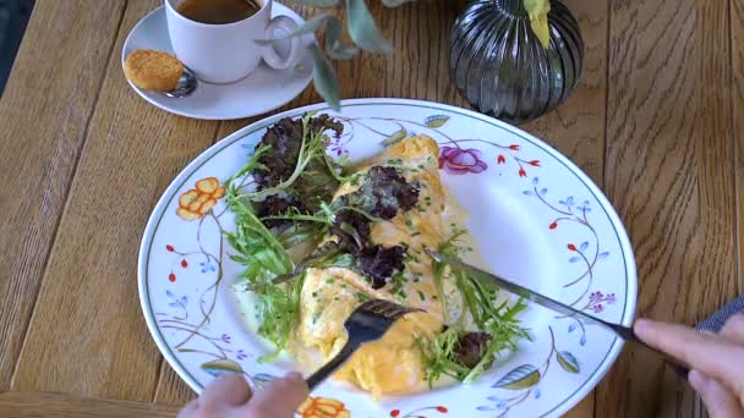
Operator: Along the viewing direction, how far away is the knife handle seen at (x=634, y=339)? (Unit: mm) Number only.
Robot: 765
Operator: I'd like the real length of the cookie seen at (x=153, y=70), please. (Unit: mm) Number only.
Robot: 39
